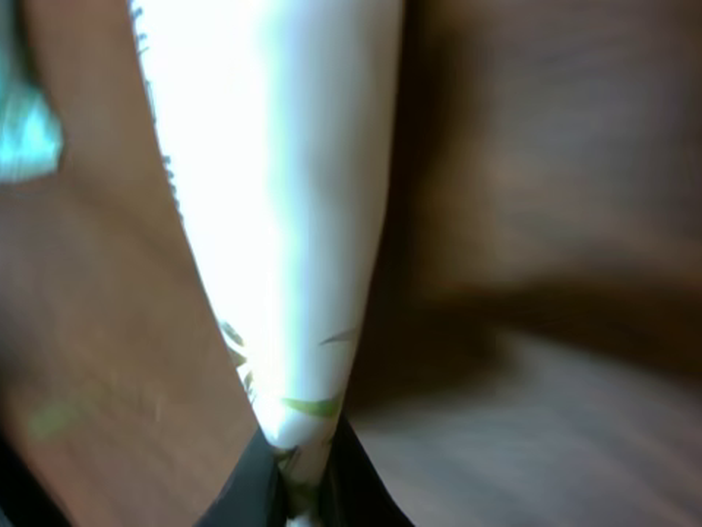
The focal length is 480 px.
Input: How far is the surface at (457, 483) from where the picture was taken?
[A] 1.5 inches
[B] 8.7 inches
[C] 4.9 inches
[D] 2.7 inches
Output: [C] 4.9 inches
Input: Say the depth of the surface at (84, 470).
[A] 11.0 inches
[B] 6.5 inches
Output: [A] 11.0 inches
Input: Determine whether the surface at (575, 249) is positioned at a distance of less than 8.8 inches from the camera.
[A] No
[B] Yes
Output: [B] Yes
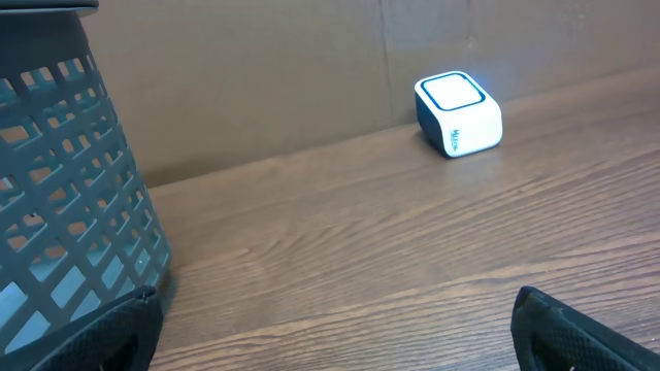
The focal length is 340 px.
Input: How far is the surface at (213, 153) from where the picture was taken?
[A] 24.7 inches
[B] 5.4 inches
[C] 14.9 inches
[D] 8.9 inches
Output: [A] 24.7 inches
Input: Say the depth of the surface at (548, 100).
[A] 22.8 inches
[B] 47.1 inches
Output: [A] 22.8 inches
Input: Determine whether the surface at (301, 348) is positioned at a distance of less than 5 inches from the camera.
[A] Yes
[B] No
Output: [B] No
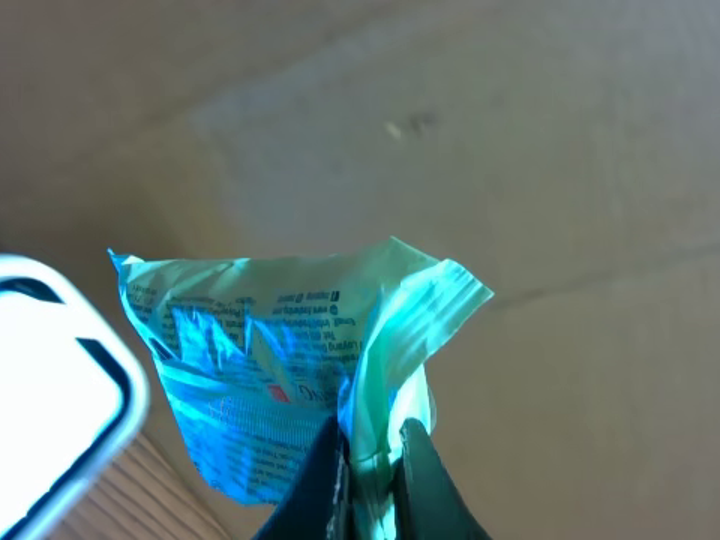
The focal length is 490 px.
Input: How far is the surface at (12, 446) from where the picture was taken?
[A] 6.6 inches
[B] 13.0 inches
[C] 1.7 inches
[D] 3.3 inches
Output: [A] 6.6 inches
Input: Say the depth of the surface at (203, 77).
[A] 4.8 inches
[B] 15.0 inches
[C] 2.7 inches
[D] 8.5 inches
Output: [D] 8.5 inches
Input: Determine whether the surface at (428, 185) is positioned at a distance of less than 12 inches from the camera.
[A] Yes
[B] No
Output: [A] Yes
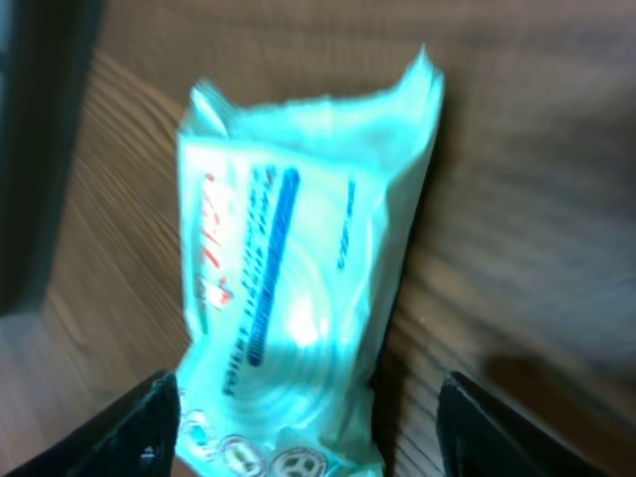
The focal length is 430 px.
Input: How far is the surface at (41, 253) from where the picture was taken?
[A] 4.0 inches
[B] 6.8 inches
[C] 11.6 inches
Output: [C] 11.6 inches
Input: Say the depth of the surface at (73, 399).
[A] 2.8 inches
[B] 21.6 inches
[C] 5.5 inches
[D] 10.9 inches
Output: [D] 10.9 inches
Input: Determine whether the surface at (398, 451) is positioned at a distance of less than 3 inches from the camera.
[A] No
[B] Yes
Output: [A] No
